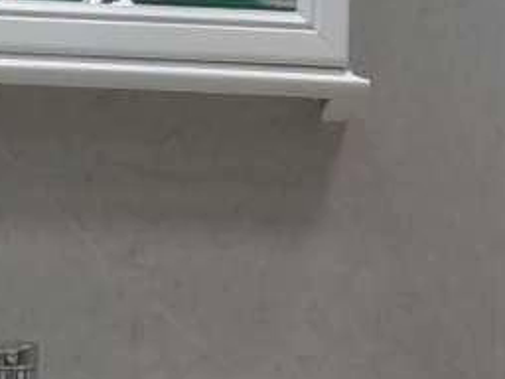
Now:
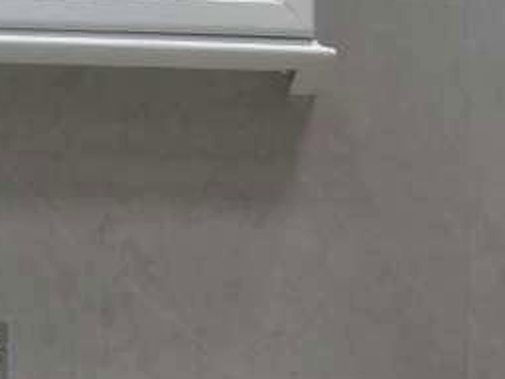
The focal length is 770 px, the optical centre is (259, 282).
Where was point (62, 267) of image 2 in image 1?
[92, 288]
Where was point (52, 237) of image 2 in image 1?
[83, 258]
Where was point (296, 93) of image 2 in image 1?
[328, 120]
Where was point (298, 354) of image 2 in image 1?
[324, 378]
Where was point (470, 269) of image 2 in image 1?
[497, 297]
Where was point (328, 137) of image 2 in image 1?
[358, 163]
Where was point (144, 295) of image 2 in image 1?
[173, 317]
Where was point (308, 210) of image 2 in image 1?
[337, 235]
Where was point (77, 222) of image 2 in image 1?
[109, 243]
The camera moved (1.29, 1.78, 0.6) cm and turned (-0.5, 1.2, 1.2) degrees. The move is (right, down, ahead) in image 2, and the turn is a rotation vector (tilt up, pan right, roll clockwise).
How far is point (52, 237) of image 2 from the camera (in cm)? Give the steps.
Same point in image 1: (83, 258)
Lens distortion: small
With the camera's turn undone = (83, 258) rotated by (0.5, -1.2, -1.2) degrees = (65, 255)
Disparity in y = 255 - 237 = 18 px
Pixels from centre = 255 - 282 = -27 px
Depth = (focal length × move down - pixels from centre × move ahead) / disparity = (770 × 1.78 - (-27) × 0.6) / 18 = (1370.6 - (-16.2)) / 18 = 1386.8 / 18 = 77.0 cm
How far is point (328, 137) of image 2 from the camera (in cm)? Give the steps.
Same point in image 1: (358, 163)
Lens distortion: small
With the camera's turn undone = (358, 163) rotated by (0.5, -1.2, -1.2) degrees = (339, 155)
Disparity in y = 155 - 137 = 18 px
Pixels from centre = 155 - 282 = -127 px
Depth = (focal length × move down - pixels from centre × move ahead) / disparity = (770 × 1.78 - (-127) × 0.6) / 18 = (1370.6 - (-76.2)) / 18 = 1446.8 / 18 = 80.4 cm
